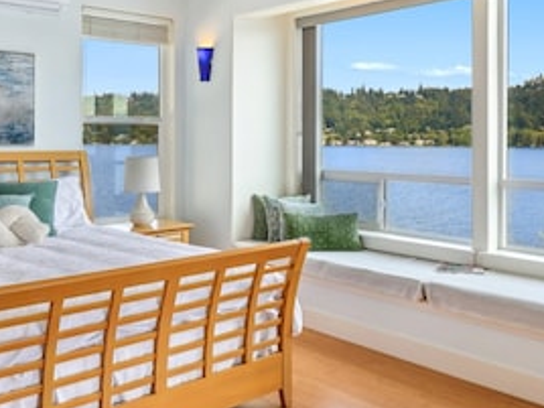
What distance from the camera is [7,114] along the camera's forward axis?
14.1 feet

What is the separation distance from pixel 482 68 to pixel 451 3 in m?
0.56

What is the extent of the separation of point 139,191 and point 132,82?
1067mm

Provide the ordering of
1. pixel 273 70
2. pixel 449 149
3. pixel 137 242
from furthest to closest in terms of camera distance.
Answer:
pixel 273 70 → pixel 449 149 → pixel 137 242

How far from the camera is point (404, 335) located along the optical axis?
3923mm

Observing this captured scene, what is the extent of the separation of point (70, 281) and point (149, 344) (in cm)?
56

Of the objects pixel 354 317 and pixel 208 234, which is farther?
pixel 208 234

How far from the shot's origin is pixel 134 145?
5.17 meters

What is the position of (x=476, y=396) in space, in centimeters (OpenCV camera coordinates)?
(104, 98, 343)

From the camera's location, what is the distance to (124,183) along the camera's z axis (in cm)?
475

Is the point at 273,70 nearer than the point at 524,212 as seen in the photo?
No

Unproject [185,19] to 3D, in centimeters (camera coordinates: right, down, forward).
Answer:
(-79, -169, 534)

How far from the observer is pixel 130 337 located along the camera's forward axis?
245cm

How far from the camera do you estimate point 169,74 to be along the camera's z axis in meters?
5.33

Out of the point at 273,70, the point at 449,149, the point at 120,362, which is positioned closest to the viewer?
the point at 120,362

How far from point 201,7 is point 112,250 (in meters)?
2.68

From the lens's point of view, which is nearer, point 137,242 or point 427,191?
point 137,242

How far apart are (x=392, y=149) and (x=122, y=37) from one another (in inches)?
94.7

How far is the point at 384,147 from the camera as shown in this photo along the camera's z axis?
15.5ft

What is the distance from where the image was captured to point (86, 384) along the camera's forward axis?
2366 millimetres

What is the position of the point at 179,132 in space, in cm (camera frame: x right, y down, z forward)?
(-84, -65, 540)

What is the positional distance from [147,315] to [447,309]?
6.29 feet

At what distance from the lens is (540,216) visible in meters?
3.91
